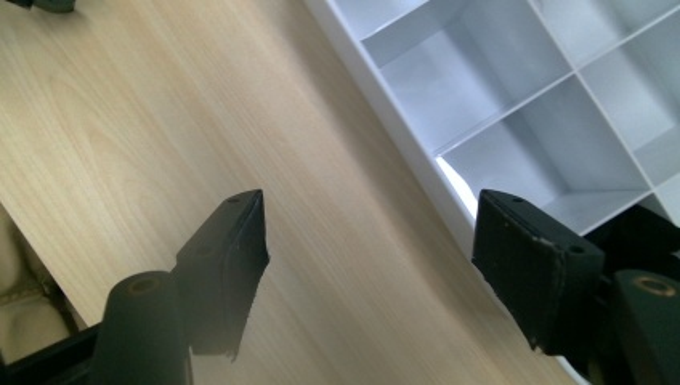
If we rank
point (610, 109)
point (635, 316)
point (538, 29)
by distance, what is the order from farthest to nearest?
point (610, 109) > point (538, 29) > point (635, 316)

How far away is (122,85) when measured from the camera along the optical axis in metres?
0.21

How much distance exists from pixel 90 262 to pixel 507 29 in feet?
0.89

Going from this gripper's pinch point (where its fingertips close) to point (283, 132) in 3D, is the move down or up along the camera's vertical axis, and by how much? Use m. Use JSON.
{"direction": "up", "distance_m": 0.042}

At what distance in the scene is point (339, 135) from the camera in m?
0.21

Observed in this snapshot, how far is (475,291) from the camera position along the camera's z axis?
20.4 centimetres

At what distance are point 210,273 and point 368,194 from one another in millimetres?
147

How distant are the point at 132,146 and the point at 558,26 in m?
0.27

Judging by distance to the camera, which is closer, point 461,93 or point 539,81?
point 539,81

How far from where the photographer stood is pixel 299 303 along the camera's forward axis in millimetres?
209

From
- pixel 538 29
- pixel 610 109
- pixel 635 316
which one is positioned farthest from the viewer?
pixel 610 109

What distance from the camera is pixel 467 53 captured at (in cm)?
20.4

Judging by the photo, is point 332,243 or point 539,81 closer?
point 539,81

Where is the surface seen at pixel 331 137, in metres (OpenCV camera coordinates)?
(-0.005, -0.033, 0.209)

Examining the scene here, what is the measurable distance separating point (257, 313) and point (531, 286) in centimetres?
17.2

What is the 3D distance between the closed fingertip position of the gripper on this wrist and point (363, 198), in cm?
9.5

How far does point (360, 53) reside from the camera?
141mm

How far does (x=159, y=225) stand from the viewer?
0.698 feet

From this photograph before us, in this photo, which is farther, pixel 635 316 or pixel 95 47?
pixel 95 47

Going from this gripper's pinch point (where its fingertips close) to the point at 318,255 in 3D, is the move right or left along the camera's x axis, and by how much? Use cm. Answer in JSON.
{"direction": "left", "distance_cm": 2.1}

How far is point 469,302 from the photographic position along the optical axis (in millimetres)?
205

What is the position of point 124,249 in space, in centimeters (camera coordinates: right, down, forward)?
(-13.3, 3.5, 21.4)

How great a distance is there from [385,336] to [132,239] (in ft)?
0.54

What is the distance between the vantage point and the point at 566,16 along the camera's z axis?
20.2 centimetres

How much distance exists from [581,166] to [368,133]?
114 millimetres

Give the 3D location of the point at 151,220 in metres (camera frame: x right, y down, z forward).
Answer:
(-0.115, 0.018, 0.213)

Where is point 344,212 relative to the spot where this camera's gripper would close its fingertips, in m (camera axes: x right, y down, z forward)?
(-0.006, 0.006, 0.096)
